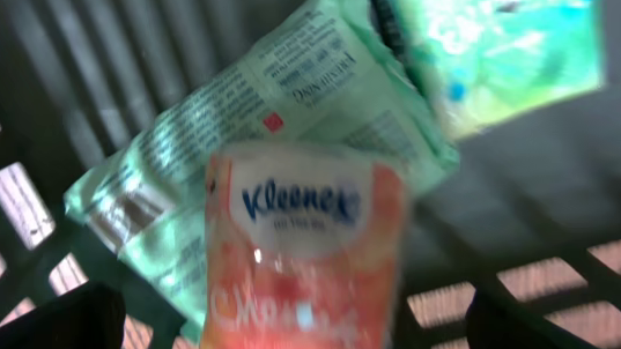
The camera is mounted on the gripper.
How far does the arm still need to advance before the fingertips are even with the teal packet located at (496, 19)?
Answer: 40 mm
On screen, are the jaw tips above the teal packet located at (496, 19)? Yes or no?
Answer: No
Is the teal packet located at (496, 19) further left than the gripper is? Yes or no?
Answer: No
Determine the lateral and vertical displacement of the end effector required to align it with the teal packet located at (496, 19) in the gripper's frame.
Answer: Right 57 mm / up 65 mm
